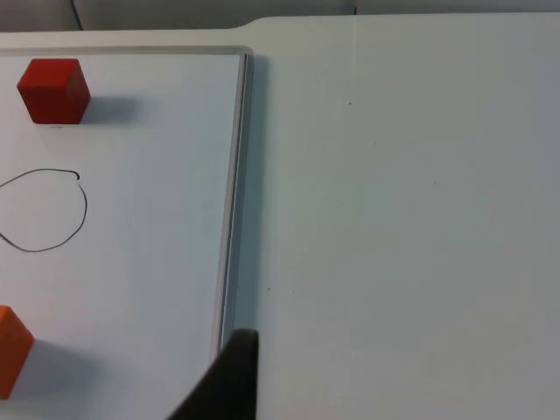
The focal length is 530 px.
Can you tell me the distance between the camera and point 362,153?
54.3 cm

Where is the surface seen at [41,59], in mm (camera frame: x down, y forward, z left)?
(-175, 567, 250)

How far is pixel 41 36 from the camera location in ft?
2.29

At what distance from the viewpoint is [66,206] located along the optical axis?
0.50m

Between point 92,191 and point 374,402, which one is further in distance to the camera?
point 92,191

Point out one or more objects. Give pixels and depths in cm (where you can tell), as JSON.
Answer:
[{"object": "orange cube", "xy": [10, 349]}, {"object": "red cube", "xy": [55, 90], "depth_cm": 54.2}, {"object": "circle", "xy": [44, 211], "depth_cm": 49.8}]

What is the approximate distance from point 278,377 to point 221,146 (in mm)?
255

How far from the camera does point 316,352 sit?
0.40 meters

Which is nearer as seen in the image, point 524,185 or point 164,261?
point 164,261

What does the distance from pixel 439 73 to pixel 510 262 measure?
0.27 meters

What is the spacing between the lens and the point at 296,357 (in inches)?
15.82

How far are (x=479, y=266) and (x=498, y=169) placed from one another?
0.12 meters

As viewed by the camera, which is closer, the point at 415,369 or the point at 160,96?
the point at 415,369

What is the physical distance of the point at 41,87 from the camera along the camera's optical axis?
53.9cm

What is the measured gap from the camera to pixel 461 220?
48.2 centimetres

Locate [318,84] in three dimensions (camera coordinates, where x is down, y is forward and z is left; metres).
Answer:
(-0.164, 0.622, -0.045)

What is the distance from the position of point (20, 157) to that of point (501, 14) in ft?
2.01

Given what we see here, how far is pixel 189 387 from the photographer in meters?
0.39
